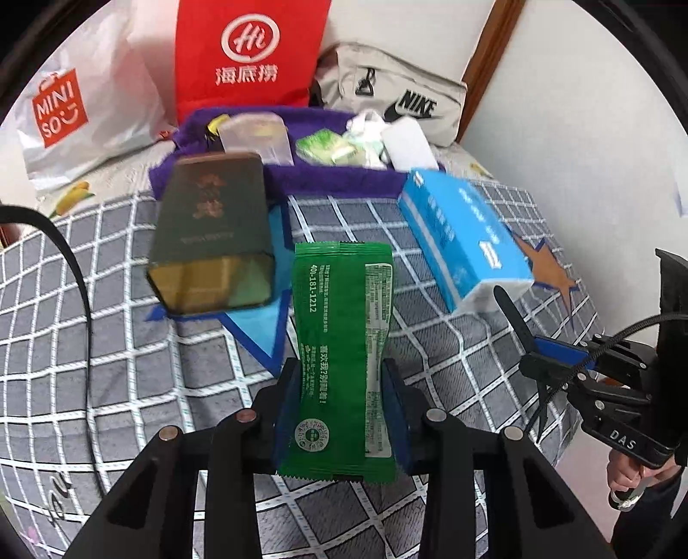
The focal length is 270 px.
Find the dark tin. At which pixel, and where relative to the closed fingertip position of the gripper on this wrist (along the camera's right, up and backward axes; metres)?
(211,232), offset (-0.074, 0.073, -0.006)

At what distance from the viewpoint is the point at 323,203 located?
26.3 cm

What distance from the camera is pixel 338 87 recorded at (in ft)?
1.189

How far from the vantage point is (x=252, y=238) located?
143mm

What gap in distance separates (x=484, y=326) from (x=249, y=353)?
0.688 feet

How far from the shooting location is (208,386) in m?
0.147

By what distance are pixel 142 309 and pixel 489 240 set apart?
0.294 metres

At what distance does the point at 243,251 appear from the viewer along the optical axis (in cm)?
13.7

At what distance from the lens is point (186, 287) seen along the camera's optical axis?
14.3 cm

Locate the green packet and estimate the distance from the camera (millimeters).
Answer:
[344,344], 125 millimeters

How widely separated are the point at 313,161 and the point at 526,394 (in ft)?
1.129

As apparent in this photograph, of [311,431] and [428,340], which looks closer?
[311,431]

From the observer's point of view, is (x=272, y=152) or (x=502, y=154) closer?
(x=272, y=152)

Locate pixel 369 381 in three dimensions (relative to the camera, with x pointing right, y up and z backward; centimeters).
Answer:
(1.4, -3.8, -11.8)

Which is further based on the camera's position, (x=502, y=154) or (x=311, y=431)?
(x=502, y=154)

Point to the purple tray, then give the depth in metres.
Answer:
[327,179], 0.252 metres

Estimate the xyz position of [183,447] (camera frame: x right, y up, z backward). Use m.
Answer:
(-0.048, -0.046, -0.061)

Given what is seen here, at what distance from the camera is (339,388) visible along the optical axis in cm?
11.7

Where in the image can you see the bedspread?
(108, 336)

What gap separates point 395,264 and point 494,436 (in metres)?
0.193

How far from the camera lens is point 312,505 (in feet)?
0.399
